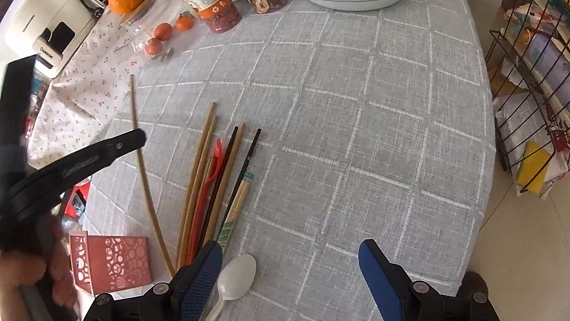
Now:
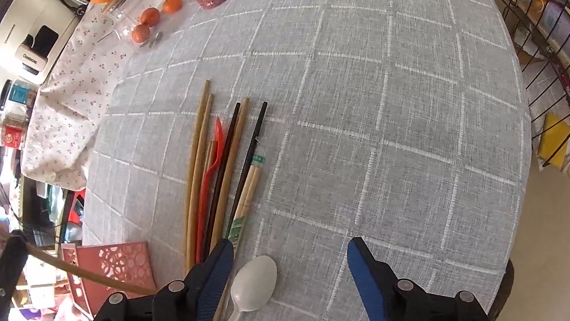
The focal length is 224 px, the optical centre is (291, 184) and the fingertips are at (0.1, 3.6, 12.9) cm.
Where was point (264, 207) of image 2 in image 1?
[250, 215]
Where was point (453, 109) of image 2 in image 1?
[415, 142]
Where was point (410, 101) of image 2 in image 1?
[377, 134]
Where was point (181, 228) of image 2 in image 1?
[179, 228]
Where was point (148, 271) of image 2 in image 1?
[146, 262]
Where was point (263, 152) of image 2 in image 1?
[252, 170]
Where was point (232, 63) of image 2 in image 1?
[233, 89]
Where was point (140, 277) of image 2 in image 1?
[139, 267]
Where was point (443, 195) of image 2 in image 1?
[399, 215]
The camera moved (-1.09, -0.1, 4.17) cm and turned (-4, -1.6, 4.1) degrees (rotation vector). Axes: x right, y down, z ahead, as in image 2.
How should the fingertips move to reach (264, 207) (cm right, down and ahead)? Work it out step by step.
Same point in image 1: (250, 215)
Lens distortion: small
With the camera's turn undone = (250, 215) rotated by (4, 1.6, -4.1) degrees = (258, 202)
Shift in x = 258 − 264 = -6 px, too small to triangulate
Estimated depth ≈ 17.8 cm
Right of the camera = (x − centre x) × depth ÷ focal length = (264 − 291) × 17.8 ÷ 224 = -2.1 cm
Down from the camera = (y − centre y) × depth ÷ focal length = (207 − 184) × 17.8 ÷ 224 = 1.8 cm
From the fingertips = (right, down, depth) − fingertips = (-2.1, 1.8, 17.8) − (0.1, 3.6, 12.9) = (-2.2, -1.8, 4.9) cm
If I closed now, would that point be between the fingertips? no
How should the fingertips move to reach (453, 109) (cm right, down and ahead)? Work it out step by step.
Same point in image 1: (415, 142)
Lens distortion: too large to triangulate
Estimated depth ≈ 13.8 cm
Right of the camera ≈ 13.0 cm
Down from the camera ≈ -6.1 cm
From the fingertips = (right, down, depth) − fingertips = (13.0, -6.1, 13.8) − (0.1, 3.6, 12.9) = (12.9, -9.7, 0.9) cm
If I closed now, would that point be between the fingertips? no
